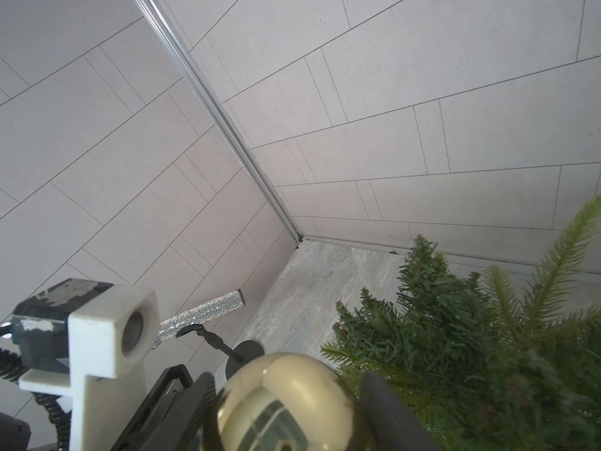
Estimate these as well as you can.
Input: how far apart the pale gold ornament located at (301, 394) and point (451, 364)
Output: Best guess: 115 millimetres.
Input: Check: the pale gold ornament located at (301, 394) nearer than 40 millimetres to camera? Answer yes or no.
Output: No.
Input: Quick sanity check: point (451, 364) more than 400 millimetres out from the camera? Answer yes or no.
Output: No.
